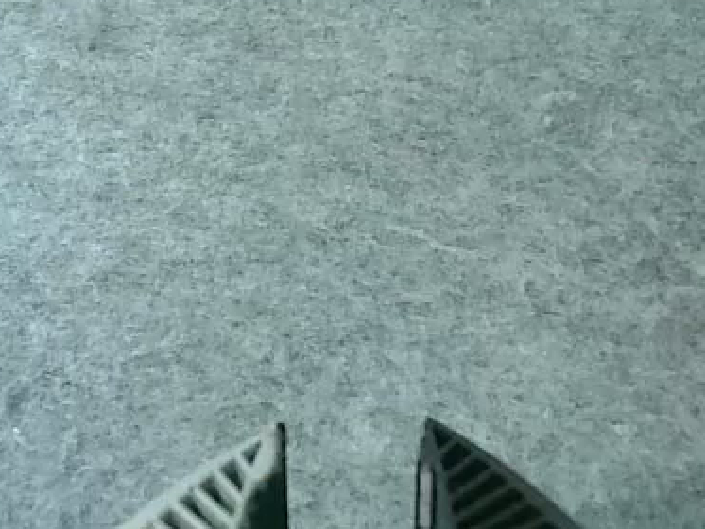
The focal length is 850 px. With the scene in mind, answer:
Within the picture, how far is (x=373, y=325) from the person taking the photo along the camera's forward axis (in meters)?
0.21

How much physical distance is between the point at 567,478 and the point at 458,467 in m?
0.08

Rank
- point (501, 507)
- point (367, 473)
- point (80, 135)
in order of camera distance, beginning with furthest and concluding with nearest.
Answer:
point (80, 135), point (367, 473), point (501, 507)

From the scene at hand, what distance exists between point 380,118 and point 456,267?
0.171 feet

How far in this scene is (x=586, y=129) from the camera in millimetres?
239

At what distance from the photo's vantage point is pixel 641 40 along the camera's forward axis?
25.3cm

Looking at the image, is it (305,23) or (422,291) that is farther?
(305,23)

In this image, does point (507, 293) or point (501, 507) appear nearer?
point (501, 507)

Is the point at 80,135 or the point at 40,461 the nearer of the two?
the point at 40,461

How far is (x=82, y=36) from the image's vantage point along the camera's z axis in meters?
0.26

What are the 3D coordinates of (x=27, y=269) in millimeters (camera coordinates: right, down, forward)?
(-84, 1, 224)

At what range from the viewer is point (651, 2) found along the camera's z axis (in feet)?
0.85

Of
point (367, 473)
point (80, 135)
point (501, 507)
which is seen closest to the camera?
point (501, 507)

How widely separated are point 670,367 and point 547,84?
91 mm

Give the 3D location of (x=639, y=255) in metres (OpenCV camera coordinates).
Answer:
(0.074, -0.002, 0.219)

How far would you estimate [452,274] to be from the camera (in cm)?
21.9

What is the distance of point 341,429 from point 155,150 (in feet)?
0.32

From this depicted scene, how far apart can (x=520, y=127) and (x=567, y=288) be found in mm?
51

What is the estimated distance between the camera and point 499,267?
219 millimetres

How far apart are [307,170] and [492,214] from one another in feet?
0.17

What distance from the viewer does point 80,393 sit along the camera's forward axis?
0.21 meters

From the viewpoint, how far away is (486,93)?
0.808ft

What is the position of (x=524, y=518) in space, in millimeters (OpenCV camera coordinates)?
(22, 32, 106)
